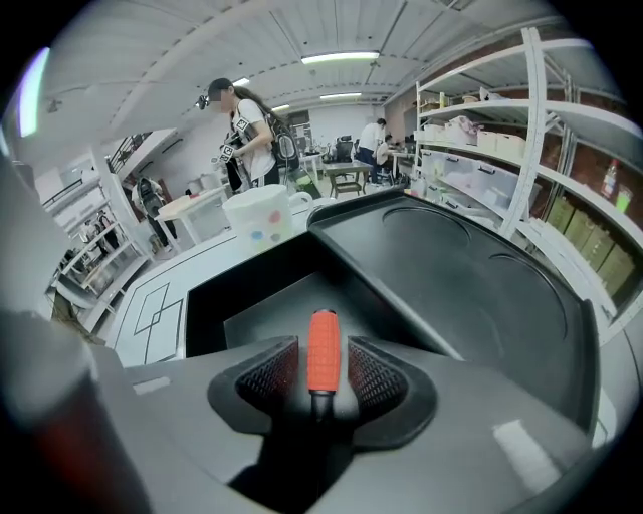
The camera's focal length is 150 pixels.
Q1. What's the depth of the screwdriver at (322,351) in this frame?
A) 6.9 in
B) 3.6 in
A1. B

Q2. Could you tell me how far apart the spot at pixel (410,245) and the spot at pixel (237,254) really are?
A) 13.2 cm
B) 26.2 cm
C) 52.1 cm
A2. B

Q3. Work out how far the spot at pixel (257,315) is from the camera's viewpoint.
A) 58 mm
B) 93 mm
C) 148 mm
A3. C

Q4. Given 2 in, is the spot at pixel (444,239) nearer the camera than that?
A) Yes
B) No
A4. B

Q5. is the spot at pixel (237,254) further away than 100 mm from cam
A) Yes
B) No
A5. A

